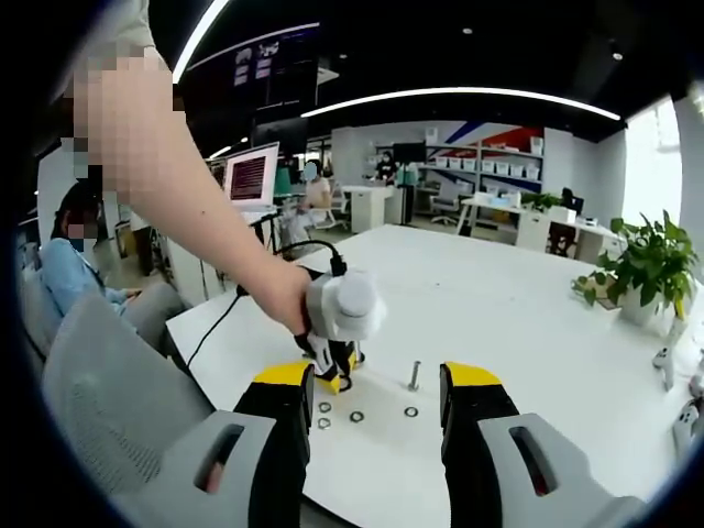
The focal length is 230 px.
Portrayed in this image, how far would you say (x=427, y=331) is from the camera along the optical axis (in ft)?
1.48

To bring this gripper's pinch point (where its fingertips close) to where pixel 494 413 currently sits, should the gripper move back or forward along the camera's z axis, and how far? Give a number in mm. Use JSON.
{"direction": "back", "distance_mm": 70}

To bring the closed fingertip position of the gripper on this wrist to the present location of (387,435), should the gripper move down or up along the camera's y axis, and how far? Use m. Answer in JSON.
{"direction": "down", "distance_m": 0.170}

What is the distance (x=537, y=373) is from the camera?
0.30m

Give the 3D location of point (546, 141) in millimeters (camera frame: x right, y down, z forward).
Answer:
(3995, -2767, 3623)

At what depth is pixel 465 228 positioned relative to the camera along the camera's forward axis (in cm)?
359.0

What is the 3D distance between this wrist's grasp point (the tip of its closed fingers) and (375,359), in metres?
0.28

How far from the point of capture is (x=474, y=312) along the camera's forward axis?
0.51m

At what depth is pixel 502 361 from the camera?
0.35 metres

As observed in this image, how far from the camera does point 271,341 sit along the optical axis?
41.0 centimetres

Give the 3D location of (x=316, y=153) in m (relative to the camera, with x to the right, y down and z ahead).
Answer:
(-1.586, -3.149, 6.059)

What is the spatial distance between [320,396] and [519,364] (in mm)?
353

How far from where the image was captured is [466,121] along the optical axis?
4.67m

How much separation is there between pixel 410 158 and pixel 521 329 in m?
4.22

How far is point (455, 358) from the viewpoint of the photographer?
0.37 meters

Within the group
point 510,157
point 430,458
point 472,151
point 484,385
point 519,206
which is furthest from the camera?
point 472,151

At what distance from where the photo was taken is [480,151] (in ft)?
15.17

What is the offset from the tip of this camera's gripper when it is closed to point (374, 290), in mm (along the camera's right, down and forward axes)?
(-8, -29, 87)

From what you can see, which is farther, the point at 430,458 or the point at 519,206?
the point at 519,206

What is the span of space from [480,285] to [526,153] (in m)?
5.27

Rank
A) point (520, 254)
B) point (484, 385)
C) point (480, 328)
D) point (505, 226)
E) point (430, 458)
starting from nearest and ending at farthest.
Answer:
point (484, 385) < point (430, 458) < point (480, 328) < point (520, 254) < point (505, 226)

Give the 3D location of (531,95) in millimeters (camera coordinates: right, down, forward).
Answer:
(2680, -2792, 2382)

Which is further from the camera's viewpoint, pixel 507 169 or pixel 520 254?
pixel 507 169

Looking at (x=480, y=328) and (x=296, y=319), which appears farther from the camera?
(x=480, y=328)

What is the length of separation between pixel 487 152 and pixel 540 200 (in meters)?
2.57

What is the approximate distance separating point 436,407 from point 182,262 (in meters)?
1.69

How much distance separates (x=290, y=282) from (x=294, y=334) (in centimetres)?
6.4
